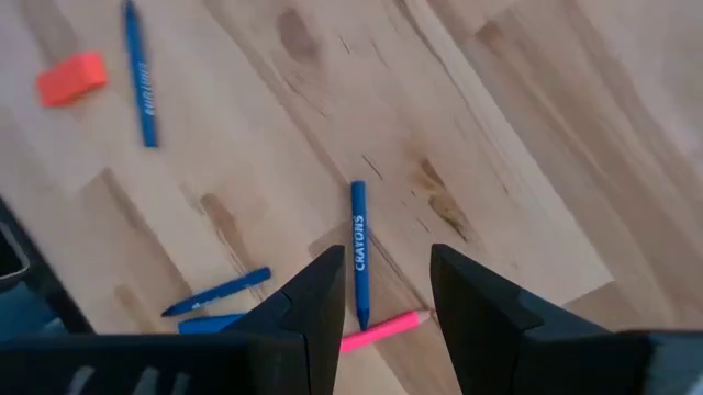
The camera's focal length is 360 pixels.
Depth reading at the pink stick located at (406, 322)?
around 20.7 cm
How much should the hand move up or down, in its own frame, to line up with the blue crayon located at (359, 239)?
down 3.8 cm
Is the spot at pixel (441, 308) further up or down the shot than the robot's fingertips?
down
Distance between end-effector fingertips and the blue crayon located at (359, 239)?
around 9.4 cm
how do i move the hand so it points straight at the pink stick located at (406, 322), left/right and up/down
right 1.7 cm, down 8.5 cm
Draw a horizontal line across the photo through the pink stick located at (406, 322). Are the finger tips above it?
yes
